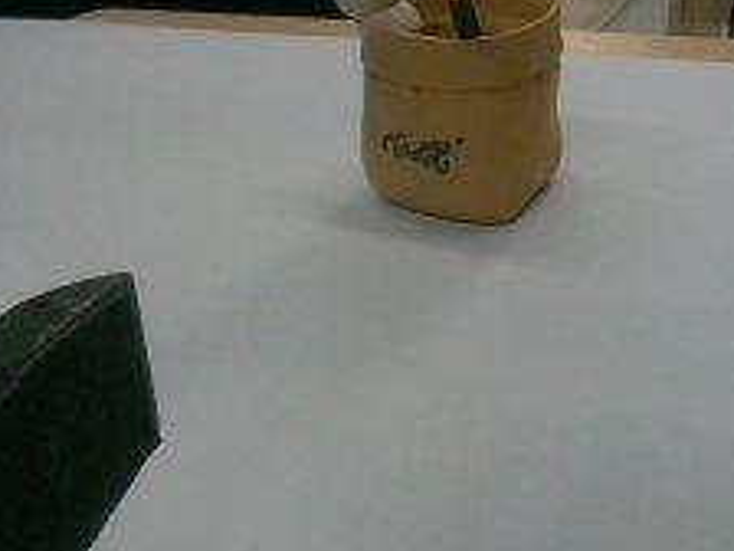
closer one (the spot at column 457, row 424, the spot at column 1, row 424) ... The spot at column 1, row 424
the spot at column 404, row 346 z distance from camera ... 23.8 cm
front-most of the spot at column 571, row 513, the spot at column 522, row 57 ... The spot at column 571, row 513
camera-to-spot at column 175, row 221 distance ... 33.8 cm
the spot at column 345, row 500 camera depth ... 19.0 cm
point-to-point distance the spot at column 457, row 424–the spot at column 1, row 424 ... 15.3 cm
